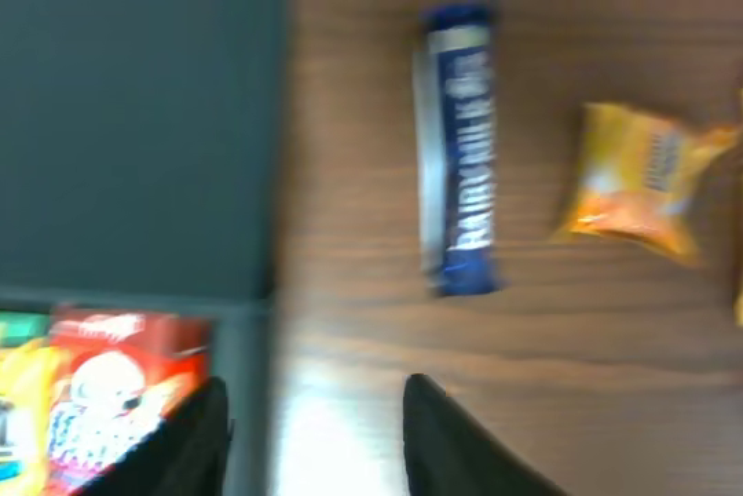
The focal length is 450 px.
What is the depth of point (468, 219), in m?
0.225
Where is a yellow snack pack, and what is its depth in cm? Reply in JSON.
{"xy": [645, 160], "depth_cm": 21.1}
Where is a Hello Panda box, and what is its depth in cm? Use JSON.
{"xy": [131, 352], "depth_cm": 21.3}
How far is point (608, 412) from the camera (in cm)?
24.9
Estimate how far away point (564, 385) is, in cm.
25.0
